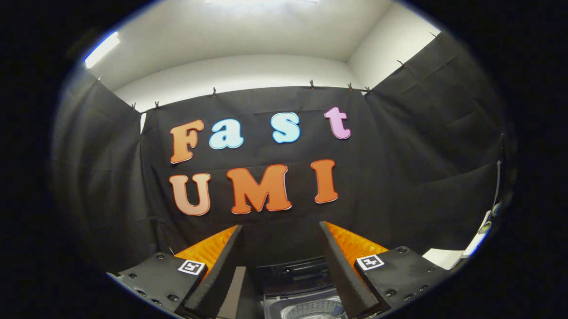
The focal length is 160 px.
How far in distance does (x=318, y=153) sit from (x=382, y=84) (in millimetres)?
1008

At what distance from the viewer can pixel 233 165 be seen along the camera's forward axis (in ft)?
3.043

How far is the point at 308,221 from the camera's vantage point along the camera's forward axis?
89.0cm

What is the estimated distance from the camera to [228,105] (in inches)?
40.62

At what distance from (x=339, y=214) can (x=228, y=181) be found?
75.0 cm

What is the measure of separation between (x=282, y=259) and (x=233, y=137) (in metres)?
0.979

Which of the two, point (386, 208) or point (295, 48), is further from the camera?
point (295, 48)

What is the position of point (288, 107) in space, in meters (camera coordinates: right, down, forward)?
(0.033, -0.436, 1.084)

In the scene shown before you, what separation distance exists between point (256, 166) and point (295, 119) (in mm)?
458

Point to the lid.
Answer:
(295, 272)

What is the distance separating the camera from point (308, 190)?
0.937m

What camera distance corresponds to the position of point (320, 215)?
2.973ft

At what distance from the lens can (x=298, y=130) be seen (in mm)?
1035

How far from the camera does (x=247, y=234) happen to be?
834mm

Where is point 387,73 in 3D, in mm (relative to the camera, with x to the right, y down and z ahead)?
(1190, -1118, 1177)

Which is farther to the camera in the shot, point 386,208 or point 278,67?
point 278,67

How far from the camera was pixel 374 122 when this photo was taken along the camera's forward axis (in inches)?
46.11

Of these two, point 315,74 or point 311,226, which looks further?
point 315,74
